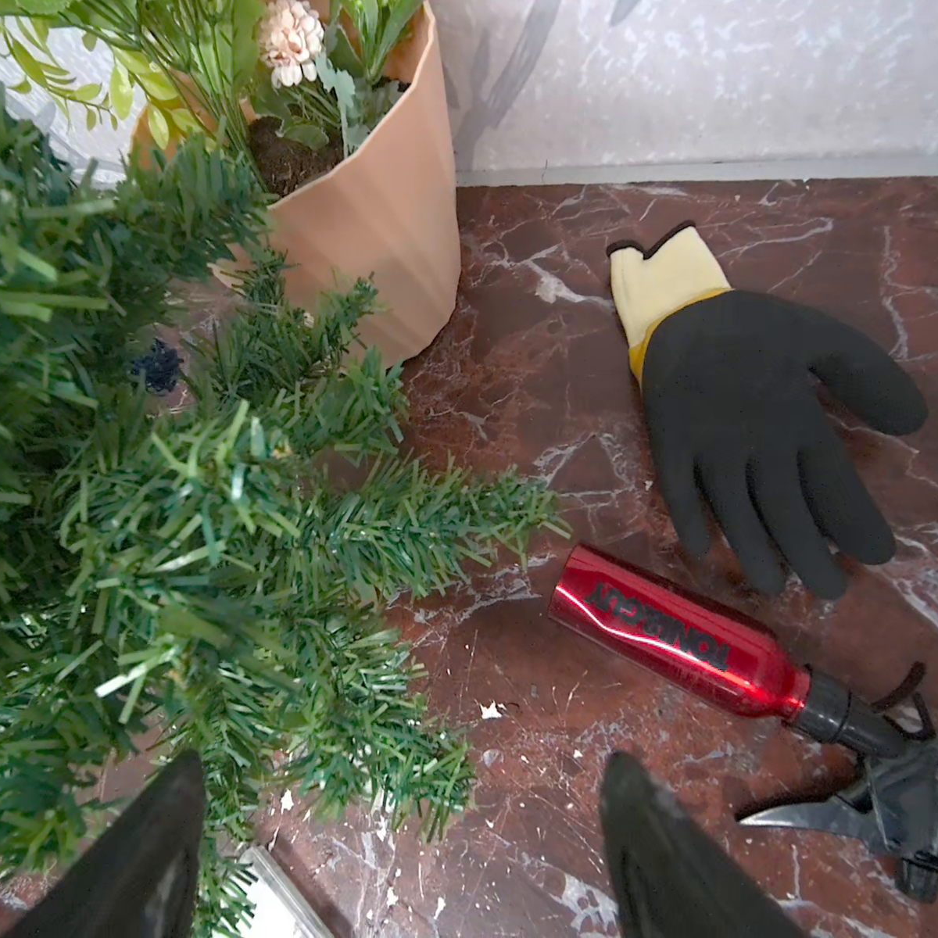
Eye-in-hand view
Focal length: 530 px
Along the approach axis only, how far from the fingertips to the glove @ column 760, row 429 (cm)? 21.8
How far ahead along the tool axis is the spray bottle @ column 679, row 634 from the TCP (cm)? 14.2
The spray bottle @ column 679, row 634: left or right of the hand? right
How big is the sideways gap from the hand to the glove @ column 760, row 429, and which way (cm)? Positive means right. +20.5
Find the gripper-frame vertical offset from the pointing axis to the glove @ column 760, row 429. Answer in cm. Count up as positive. -2.5
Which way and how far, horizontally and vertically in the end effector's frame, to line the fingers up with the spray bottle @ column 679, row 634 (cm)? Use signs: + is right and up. [+14.0, -9.8]
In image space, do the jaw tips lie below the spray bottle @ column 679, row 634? yes
